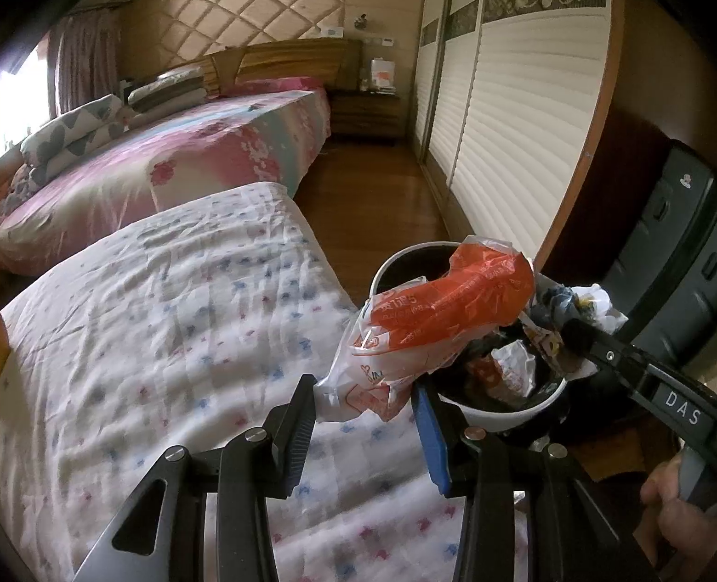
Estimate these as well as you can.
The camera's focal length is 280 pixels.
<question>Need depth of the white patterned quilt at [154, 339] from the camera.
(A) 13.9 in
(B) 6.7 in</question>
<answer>(B) 6.7 in</answer>
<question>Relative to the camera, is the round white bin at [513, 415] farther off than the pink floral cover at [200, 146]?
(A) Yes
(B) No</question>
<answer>(B) No</answer>
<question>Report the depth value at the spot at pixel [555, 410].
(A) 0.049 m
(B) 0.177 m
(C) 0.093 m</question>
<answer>(B) 0.177 m</answer>
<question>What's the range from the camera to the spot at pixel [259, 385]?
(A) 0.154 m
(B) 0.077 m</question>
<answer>(A) 0.154 m</answer>
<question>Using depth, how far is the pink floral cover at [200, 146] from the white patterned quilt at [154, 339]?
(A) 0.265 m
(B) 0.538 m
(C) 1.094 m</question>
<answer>(B) 0.538 m</answer>
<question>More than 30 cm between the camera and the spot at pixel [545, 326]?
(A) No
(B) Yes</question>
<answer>(A) No</answer>
